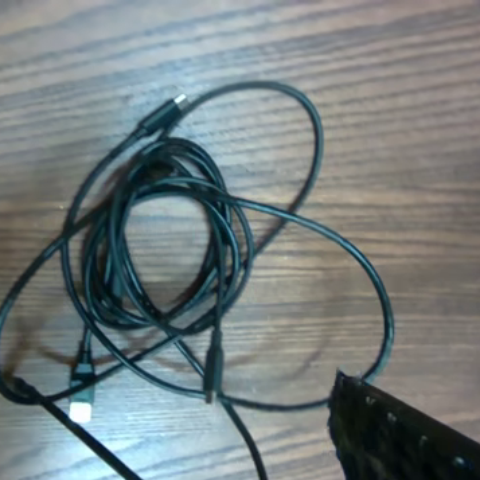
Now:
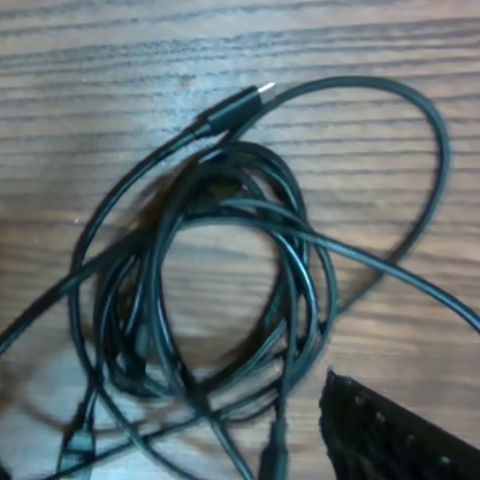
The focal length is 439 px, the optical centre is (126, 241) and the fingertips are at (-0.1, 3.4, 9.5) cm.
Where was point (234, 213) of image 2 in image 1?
[172, 188]
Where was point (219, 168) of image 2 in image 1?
[156, 158]
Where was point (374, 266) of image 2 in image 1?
[279, 216]
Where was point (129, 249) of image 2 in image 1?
[100, 223]
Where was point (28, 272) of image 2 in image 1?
[31, 248]
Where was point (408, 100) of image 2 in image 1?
[286, 94]
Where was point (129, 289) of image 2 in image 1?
[104, 252]
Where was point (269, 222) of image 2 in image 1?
[198, 192]
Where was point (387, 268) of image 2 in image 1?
[288, 216]
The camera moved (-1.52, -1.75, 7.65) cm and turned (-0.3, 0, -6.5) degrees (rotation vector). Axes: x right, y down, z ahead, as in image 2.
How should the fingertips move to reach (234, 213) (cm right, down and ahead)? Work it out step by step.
Match in image 1: (172, 188)
Lens distortion: small
Without the rotation = (172, 188) rotated by (0.3, 0, 6.5) degrees = (178, 191)
Parallax in x = 178 - 234 = -56 px
Pixels from centre = 178 - 126 = 52 px
Depth = (focal length * move right - pixels from centre * move ahead) / parallax = (439 * (-1.52) - 52 * 7.65) / (-56) = (-667.28 - 397.8) / (-56) = -1065.08 / (-56) = 19.0 cm
Right of the camera = (x - centre x) * depth / focal length = (234 - 126) * 19.0 / 439 = 4.7 cm
Down from the camera = (y - centre y) * depth / focal length = (213 - 241) * 19.0 / 439 = -1.2 cm
Offset = (right, down, depth) - fingertips = (4.7, -1.2, 19.0) - (-0.1, 3.4, 9.5) = (4.8, -4.6, 9.5) cm
Between the fingers? no
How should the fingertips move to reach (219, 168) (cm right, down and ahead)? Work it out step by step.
Match in image 1: (156, 158)
Lens distortion: small
Without the rotation = (156, 158) rotated by (0.3, 0, 6.5) degrees = (165, 160)
Parallax in x = 165 - 219 = -54 px
Pixels from centre = 165 - 126 = 39 px
Depth = (focal length * move right - pixels from centre * move ahead) / parallax = (439 * (-1.52) - 39 * 7.65) / (-54) = (-667.28 - 298.35) / (-54) = -965.63 / (-54) = 17.9 cm
Right of the camera = (x - centre x) * depth / focal length = (219 - 126) * 17.9 / 439 = 3.8 cm
Down from the camera = (y - centre y) * depth / focal length = (168 - 241) * 17.9 / 439 = -3.0 cm
Offset = (right, down, depth) - fingertips = (3.8, -3.0, 17.9) - (-0.1, 3.4, 9.5) = (3.9, -6.4, 8.4) cm
Between the fingers? no
